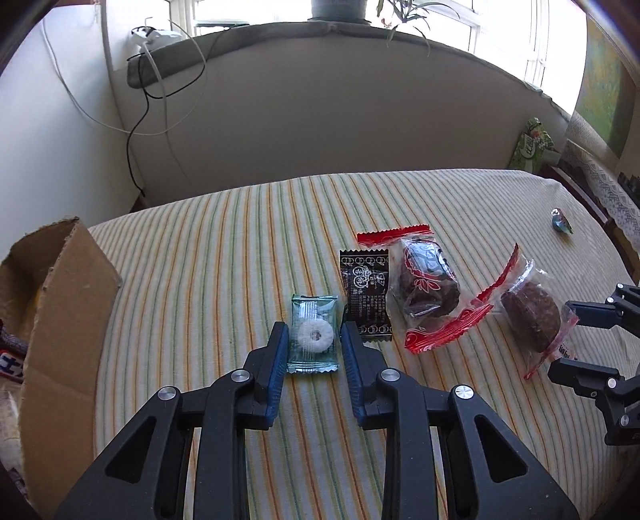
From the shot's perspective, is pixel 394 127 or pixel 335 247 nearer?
pixel 335 247

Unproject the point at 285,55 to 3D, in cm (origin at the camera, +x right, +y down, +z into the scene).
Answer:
(-5.8, -40.7, 34.4)

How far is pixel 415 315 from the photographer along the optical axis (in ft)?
0.358

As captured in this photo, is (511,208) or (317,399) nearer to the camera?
(317,399)

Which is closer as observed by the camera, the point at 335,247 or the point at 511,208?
the point at 335,247

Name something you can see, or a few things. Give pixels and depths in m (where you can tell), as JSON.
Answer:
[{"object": "dark cake", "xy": [426, 282], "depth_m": 0.111}, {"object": "green bag", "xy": [532, 144]}, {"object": "cardboard box", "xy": [60, 320]}, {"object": "white ring candy", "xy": [313, 339]}, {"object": "black packet", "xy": [365, 294], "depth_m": 0.129}]

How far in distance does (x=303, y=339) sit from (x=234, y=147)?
1.556ft

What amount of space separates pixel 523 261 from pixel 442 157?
0.609 m

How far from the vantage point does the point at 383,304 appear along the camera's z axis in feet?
0.417

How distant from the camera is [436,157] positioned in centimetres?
58.8

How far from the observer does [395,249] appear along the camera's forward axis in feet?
0.445

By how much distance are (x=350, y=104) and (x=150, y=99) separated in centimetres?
42.3

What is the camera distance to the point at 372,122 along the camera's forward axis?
48.5 cm

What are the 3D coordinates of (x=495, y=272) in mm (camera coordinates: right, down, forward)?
(137, 5, 151)

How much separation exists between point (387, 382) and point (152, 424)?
0.256ft

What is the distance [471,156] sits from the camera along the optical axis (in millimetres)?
603

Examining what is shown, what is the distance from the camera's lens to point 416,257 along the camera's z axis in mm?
122

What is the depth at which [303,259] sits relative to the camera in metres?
0.159
